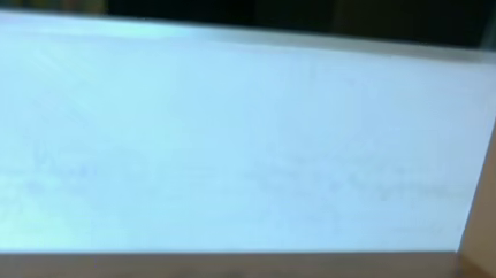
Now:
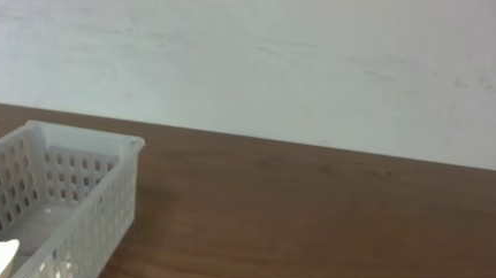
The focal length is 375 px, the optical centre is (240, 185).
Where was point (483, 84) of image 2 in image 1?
[352, 184]
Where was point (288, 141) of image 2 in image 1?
[197, 252]
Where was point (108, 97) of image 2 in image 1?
[13, 233]
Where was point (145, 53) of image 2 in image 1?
[50, 189]
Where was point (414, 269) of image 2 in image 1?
out of view
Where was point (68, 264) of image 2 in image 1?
out of view
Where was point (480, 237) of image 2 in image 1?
out of view
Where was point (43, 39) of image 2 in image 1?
out of view
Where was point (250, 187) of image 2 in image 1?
out of view
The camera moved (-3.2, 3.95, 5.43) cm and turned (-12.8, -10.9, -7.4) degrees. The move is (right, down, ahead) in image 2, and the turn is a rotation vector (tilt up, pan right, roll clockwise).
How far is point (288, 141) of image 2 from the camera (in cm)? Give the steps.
Same point in image 1: (197, 252)
Lens distortion: small
With the camera's turn undone = (197, 252) rotated by (12.8, 10.9, 7.4) degrees = (266, 166)
Parallax in y = 166 - 141 = 25 px
Pixels from centre = 166 - 185 = -19 px
Depth = (focal length × move down - pixels from centre × move ahead) / parallax = (375 × 3.95 - (-19) × 5.43) / 25 = (1481.25 - (-103.17)) / 25 = 1584.42 / 25 = 63.4 cm
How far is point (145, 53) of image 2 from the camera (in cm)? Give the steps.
Same point in image 1: (50, 189)
Lens distortion: small
With the camera's turn undone = (50, 189) rotated by (12.8, 10.9, 7.4) degrees = (135, 88)
Parallax in y = 88 - 53 = 35 px
Pixels from centre = 88 - 185 = -97 px
Depth = (focal length × move down - pixels from centre × move ahead) / parallax = (375 × 3.95 - (-97) × 5.43) / 35 = (1481.25 - (-526.71)) / 35 = 2007.96 / 35 = 57.4 cm
